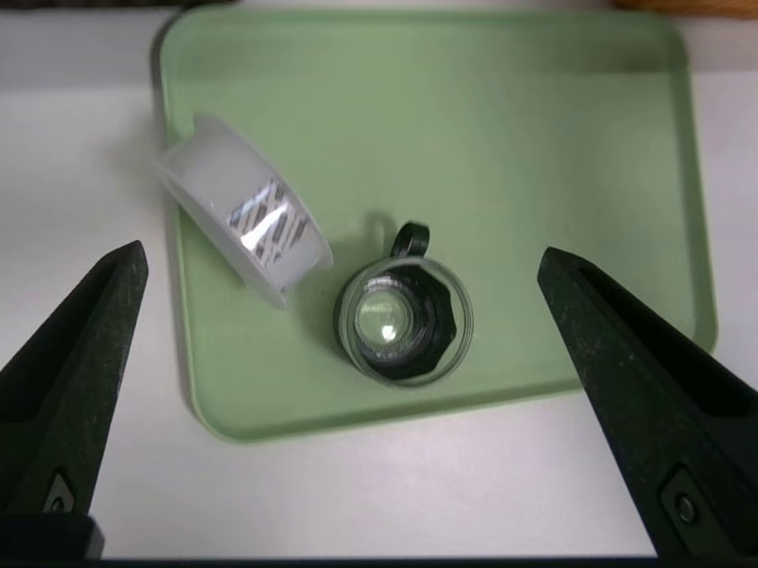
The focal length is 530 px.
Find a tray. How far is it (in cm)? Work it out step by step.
Pixel: (514, 141)
Edge pixels: (412, 11), (457, 410)
Span in the image = sqrt((457 - 412)^2 + (410 - 11)^2) = 402 px
Actual span: about 27.3 cm
Distance from the camera = focal length * actual span / span in the image = 530 * 27.3 / 402 = 36.0 cm
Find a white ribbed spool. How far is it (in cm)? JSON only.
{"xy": [247, 211], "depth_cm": 23.6}
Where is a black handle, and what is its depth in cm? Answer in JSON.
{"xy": [411, 241], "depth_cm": 32.2}
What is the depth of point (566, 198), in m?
0.381
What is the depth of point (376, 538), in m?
0.344
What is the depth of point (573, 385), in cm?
37.5
